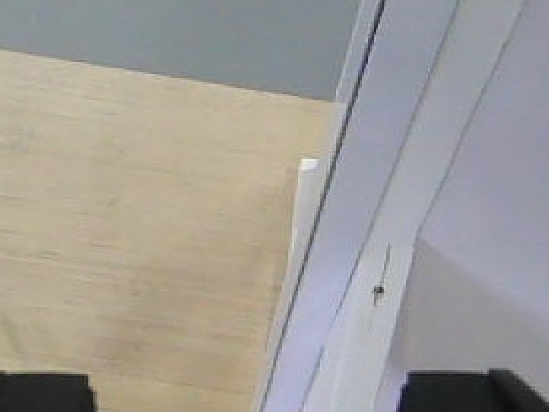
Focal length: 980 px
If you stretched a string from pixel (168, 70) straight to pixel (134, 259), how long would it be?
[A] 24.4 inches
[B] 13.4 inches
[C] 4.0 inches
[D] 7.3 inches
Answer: [B] 13.4 inches
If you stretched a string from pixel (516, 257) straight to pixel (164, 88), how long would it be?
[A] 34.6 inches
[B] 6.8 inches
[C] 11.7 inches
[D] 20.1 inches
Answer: [A] 34.6 inches
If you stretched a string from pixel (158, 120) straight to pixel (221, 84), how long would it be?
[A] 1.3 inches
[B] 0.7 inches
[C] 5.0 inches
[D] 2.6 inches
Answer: [C] 5.0 inches
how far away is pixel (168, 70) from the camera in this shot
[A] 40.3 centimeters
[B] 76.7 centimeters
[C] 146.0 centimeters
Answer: [C] 146.0 centimeters
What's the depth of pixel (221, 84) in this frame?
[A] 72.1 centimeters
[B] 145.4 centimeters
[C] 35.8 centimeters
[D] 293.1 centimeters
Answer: [B] 145.4 centimeters
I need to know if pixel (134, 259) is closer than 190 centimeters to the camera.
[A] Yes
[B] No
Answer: [A] Yes
